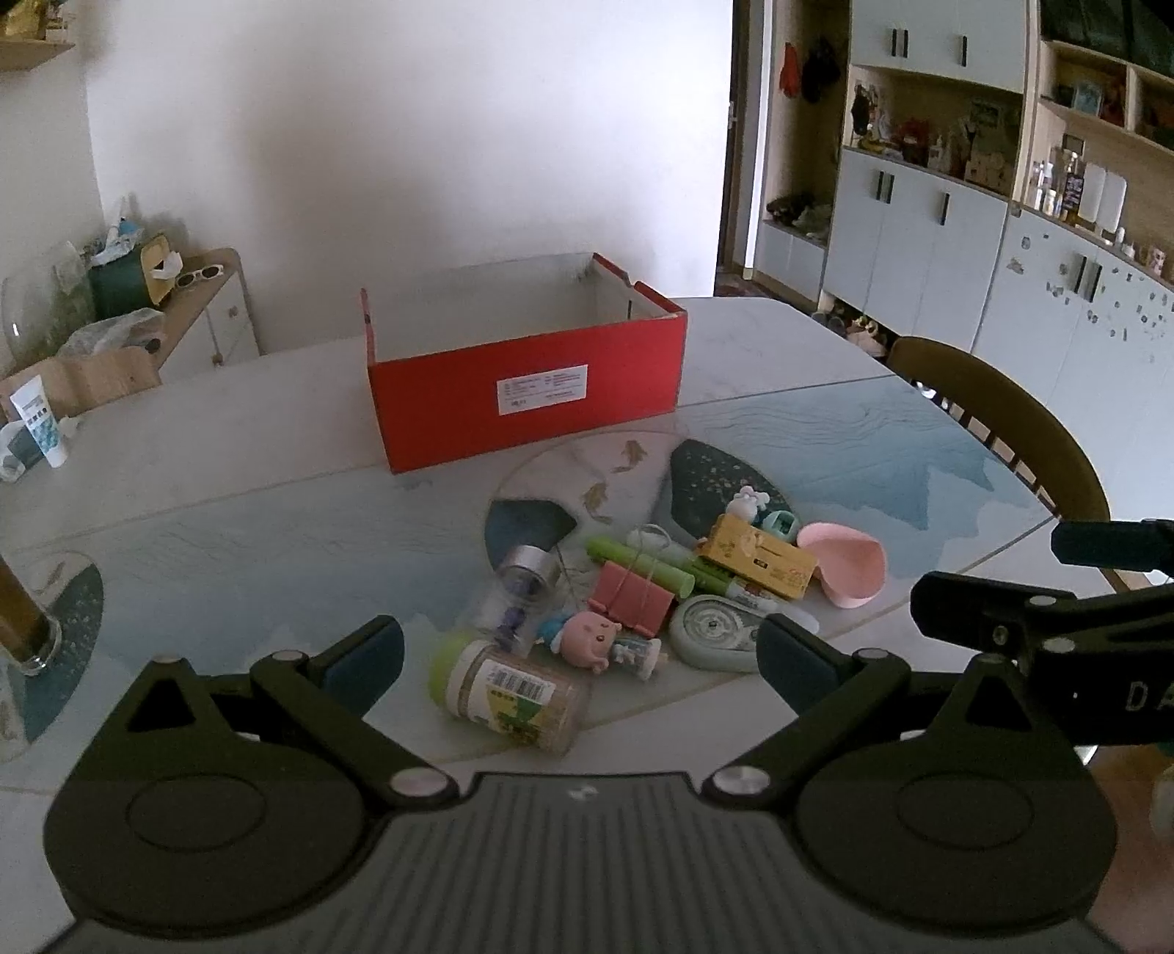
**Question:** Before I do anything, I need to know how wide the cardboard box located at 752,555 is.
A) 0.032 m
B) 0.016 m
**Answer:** A

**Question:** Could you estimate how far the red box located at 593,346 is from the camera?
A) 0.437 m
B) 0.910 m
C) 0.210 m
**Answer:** A

